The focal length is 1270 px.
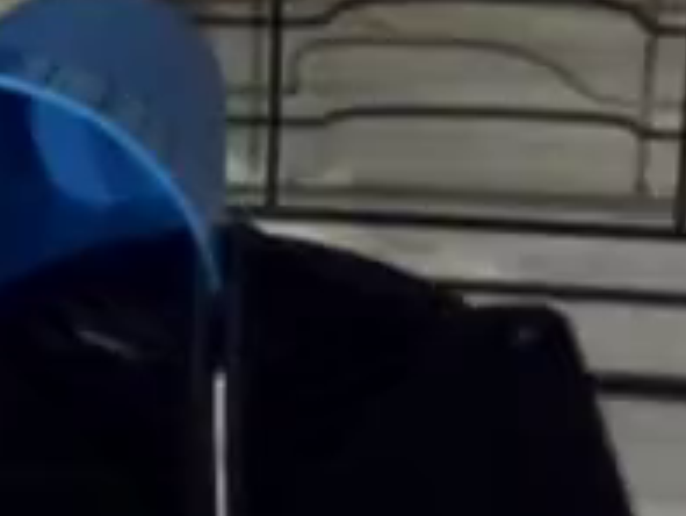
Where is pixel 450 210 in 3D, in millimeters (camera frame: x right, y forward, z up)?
(30, 372, 14)

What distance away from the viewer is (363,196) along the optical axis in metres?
0.371

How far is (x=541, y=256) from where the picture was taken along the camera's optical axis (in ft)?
1.230

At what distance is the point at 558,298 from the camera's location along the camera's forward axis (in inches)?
14.92

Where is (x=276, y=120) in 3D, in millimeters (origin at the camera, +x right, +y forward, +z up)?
(-19, 359, 39)

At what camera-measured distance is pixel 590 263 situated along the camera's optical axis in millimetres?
375

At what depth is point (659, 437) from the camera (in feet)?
1.277

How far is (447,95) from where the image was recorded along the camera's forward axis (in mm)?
361

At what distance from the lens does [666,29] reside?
13.81 inches

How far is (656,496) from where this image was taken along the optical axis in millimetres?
395

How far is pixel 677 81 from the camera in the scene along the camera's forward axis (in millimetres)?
358
